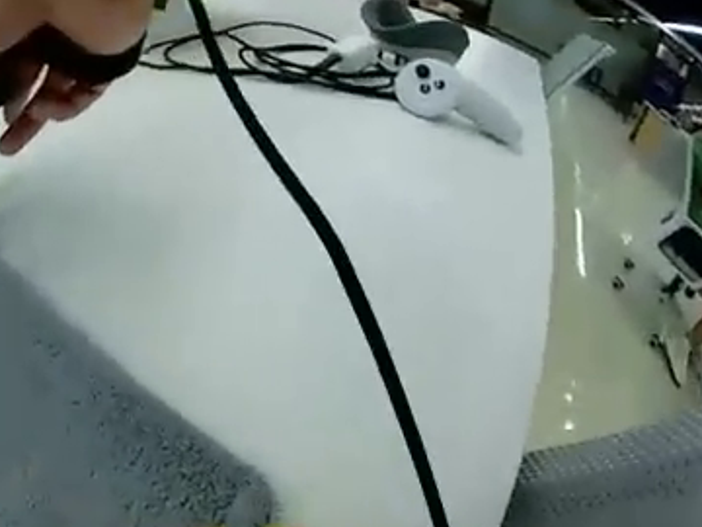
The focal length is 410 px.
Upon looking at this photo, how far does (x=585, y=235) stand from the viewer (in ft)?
6.95

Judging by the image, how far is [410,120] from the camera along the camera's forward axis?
0.39 meters

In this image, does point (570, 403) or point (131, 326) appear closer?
point (131, 326)

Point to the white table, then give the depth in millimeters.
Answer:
(236, 278), 189 millimeters

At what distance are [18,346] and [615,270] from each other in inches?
96.96

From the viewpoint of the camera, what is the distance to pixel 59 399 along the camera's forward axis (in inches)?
4.66

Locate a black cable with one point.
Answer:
(346, 280)

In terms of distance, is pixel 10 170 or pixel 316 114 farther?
pixel 316 114

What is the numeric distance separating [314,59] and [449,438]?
1.513 feet

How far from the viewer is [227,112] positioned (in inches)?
12.41

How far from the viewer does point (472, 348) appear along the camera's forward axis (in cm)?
19.6

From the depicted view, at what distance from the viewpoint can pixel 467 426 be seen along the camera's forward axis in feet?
0.54

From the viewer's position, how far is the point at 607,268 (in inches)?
77.21

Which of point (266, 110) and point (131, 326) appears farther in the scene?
point (266, 110)

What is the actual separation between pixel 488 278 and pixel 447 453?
0.386 feet

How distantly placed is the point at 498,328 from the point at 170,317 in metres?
0.16

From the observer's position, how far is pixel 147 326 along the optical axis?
15.8 centimetres

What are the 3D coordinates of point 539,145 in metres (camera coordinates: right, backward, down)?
(0.233, -0.455, -0.150)

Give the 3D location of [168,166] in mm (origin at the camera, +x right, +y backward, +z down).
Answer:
(-113, -244, -66)
